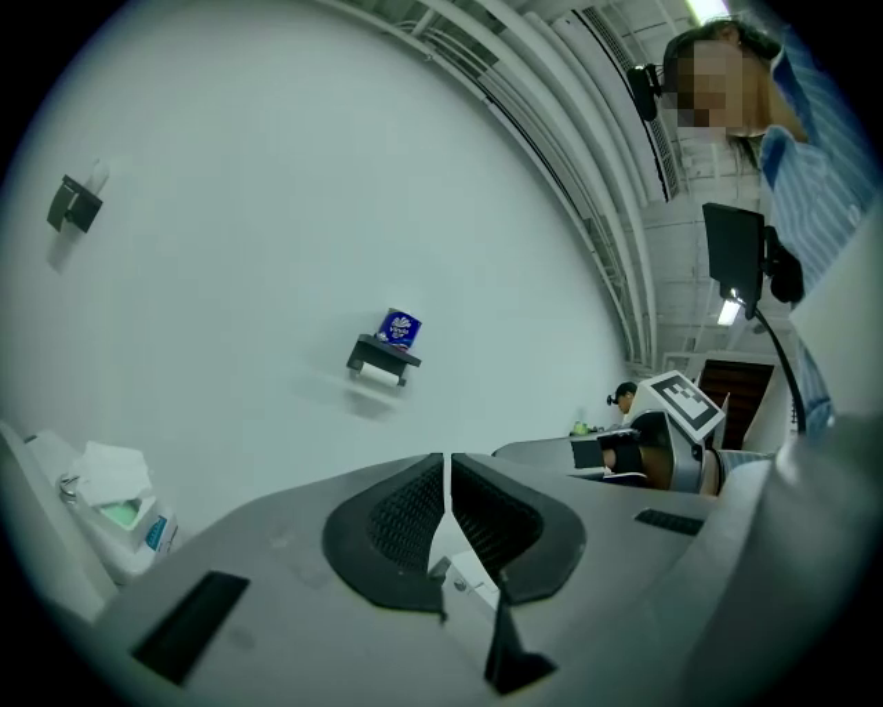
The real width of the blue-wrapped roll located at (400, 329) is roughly 9.6 centimeters.
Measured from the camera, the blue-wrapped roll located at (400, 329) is 53.6 centimeters away.
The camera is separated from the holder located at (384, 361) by 61.4 centimeters.
